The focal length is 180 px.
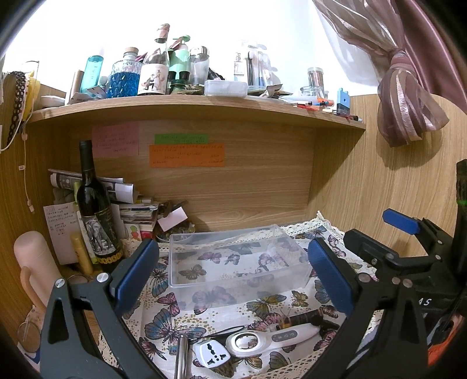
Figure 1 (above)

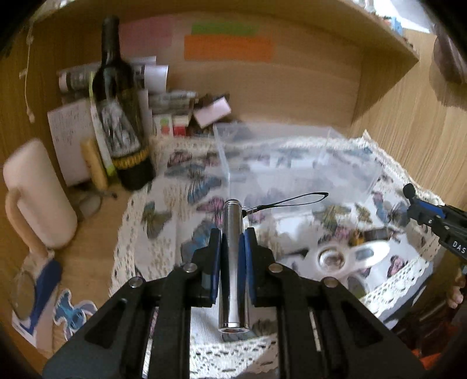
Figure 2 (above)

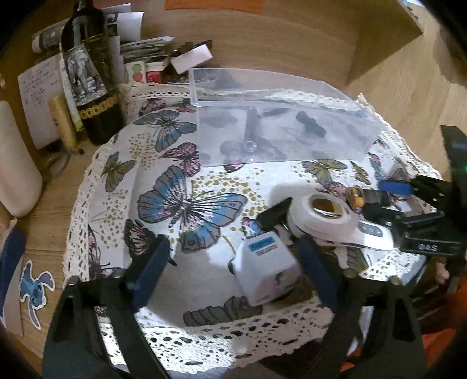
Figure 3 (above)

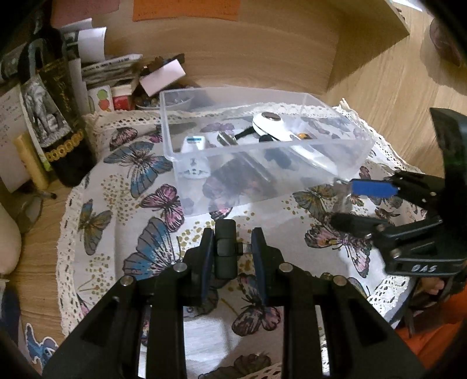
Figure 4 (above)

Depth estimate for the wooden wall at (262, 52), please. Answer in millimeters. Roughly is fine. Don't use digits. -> Three hundred nineteen millimetres.
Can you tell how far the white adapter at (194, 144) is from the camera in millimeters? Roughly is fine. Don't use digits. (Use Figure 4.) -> One hundred seventy-five millimetres.
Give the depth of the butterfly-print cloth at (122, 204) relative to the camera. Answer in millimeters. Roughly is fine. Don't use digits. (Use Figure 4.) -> One hundred fifty-nine millimetres.
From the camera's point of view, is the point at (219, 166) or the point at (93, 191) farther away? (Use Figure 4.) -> The point at (93, 191).
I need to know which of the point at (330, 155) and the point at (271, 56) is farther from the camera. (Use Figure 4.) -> The point at (271, 56).
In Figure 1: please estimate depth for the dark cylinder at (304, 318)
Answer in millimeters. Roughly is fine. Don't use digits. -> Two hundred twenty-four millimetres.
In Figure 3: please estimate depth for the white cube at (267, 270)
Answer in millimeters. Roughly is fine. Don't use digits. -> Eighty-eight millimetres.
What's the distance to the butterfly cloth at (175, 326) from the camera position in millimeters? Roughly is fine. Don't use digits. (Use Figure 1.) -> Two hundred fourteen millimetres.
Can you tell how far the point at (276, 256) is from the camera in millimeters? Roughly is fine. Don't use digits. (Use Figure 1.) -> Four hundred twenty-three millimetres.
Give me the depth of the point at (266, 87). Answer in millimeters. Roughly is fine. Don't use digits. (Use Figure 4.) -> Three hundred ninety-one millimetres.
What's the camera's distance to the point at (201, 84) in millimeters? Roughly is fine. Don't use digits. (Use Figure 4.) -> Three hundred thirty-two millimetres.
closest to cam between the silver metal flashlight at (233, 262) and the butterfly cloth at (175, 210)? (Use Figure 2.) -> The silver metal flashlight.
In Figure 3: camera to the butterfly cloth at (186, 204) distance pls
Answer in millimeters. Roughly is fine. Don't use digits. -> One hundred fifty-four millimetres.
